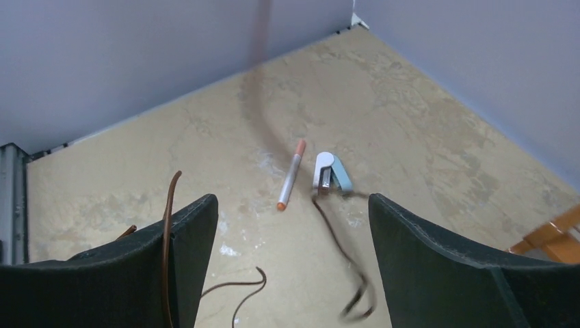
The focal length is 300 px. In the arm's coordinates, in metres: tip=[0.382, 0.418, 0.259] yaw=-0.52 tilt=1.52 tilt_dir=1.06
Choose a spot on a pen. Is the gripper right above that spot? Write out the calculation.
Pen: at (291, 177)
Going straight down, the gripper lands at: (311, 303)
Offset right in the picture ≈ -0.025 m
Offset up in the picture ≈ 0.172 m
Picture right, in the arm's axes = (cos(yaw), sin(yaw)) = (cos(-0.52), sin(-0.52)) = (0.868, -0.497)
Picture up, in the arm's axes = (-sin(yaw), cos(yaw)) = (0.497, 0.868)
Move = offset right × picture right + offset up × picture up = -0.025 × (0.868, -0.497) + 0.172 × (0.497, 0.868) = (0.064, 0.162) m
Target = tip + move = (0.382, 0.418) + (0.064, 0.162) = (0.446, 0.580) m
Length of the move = √(0.064² + 0.162²) = 0.174 m
Lined up (within 0.02 m)? 0.174 ≥ 0.02, so no
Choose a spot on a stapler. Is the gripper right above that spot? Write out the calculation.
Stapler: at (329, 167)
Going straight down, the gripper lands at: (311, 303)
Offset right in the picture ≈ 0.032 m
Offset up in the picture ≈ 0.176 m
Picture right, in the arm's axes = (cos(yaw), sin(yaw)) = (cos(-0.52), sin(-0.52)) = (0.868, -0.497)
Picture up, in the arm's axes = (-sin(yaw), cos(yaw)) = (0.497, 0.868)
Move = offset right × picture right + offset up × picture up = 0.032 × (0.868, -0.497) + 0.176 × (0.497, 0.868) = (0.115, 0.137) m
Target = tip + move = (0.382, 0.418) + (0.115, 0.137) = (0.497, 0.555) m
Length of the move = √(0.115² + 0.137²) = 0.179 m
Lined up (within 0.02 m)? 0.179 ≥ 0.02, so no
